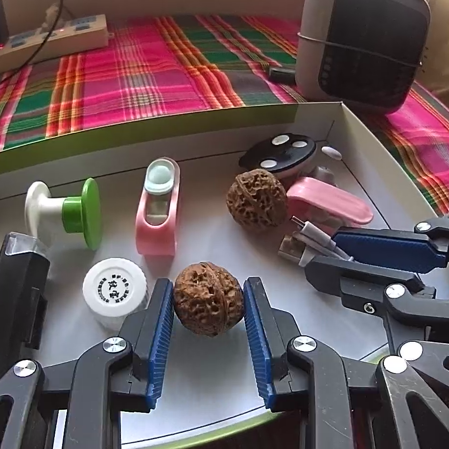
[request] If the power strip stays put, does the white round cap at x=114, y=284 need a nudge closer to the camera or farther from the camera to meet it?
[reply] farther
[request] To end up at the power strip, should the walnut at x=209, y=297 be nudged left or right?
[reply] left
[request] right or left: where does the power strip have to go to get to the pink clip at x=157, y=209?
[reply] right
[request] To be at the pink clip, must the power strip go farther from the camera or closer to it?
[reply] closer
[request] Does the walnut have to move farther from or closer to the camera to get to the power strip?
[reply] farther
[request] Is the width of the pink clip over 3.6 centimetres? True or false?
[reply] false
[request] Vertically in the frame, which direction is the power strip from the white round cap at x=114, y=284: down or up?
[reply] up
